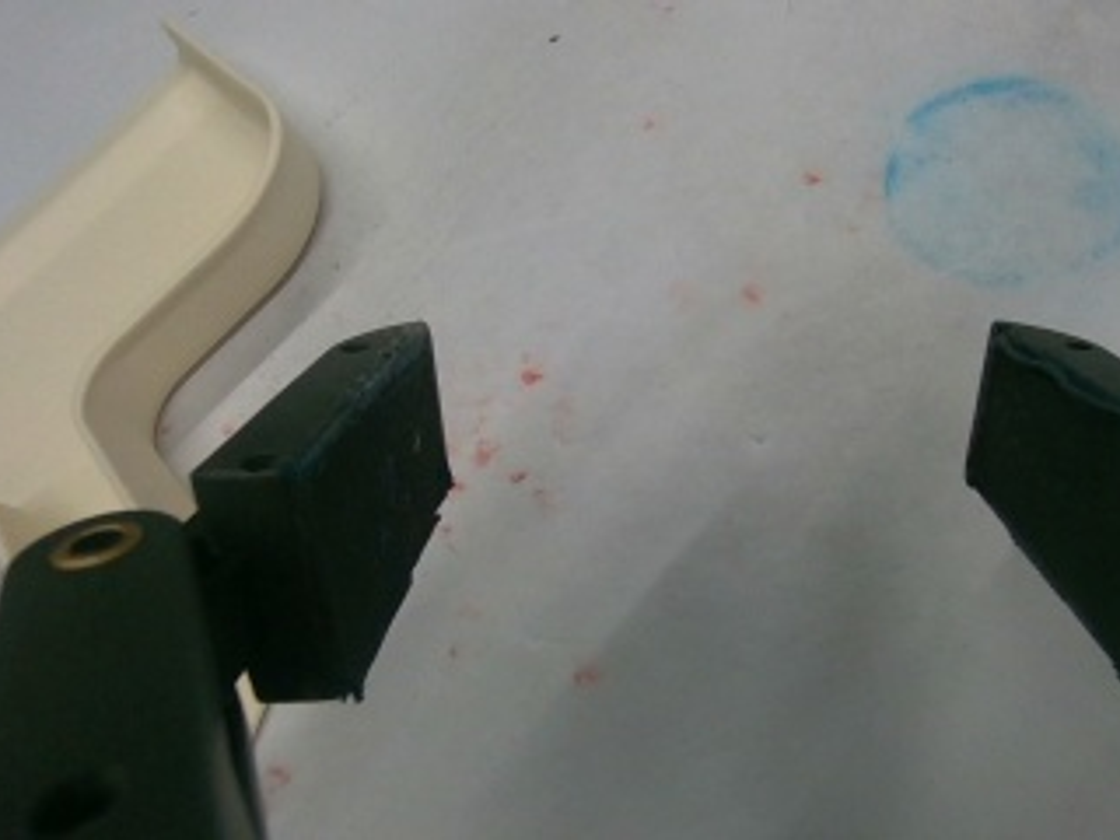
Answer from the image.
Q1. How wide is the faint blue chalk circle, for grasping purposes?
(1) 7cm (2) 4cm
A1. (2)

